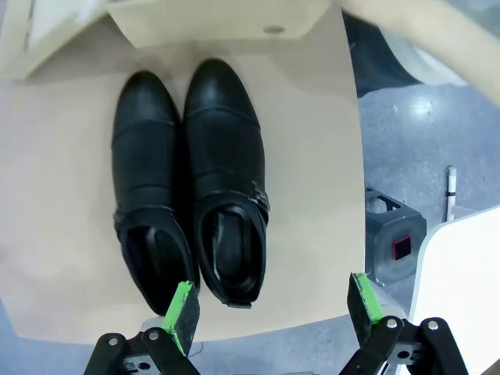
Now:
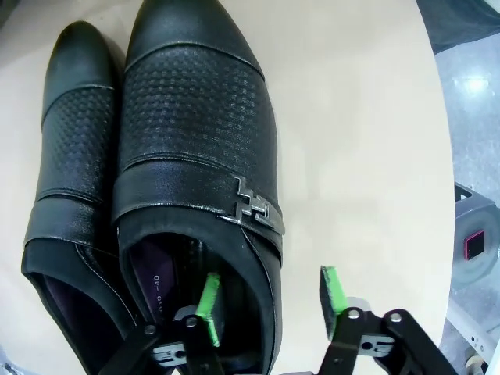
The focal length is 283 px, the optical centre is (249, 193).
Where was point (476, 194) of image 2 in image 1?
[405, 206]
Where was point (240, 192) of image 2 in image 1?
[255, 189]
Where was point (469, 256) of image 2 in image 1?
[396, 257]
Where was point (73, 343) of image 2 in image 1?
[139, 279]
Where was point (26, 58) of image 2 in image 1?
[83, 79]
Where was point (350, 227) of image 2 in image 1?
[299, 214]
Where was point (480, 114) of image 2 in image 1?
[417, 138]
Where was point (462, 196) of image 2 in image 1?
[393, 207]
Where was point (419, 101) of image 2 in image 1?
[344, 144]
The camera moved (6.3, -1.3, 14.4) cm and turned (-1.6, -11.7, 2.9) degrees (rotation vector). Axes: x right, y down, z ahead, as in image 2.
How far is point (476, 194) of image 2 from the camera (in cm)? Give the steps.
In image 1: (405, 206)
Lens distortion: too large to triangulate
Depth by eye ≈ 70.5 cm
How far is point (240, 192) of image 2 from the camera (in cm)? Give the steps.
In image 1: (255, 189)
Lens distortion: small
With the camera's turn undone = (255, 189) rotated by (1.6, 11.7, -2.9) degrees = (313, 179)
Parallax in x = 313 − 240 = 73 px
Pixels from centre = 313 − 249 = 64 px
Depth = (focal length × move right − pixels from centre × move ahead) ÷ parallax = (283 × 6.3 − 64 × 14.4) ÷ 73 = (1782.9 − 921.6) ÷ 73 = 861.3 ÷ 73 = 11.8 cm
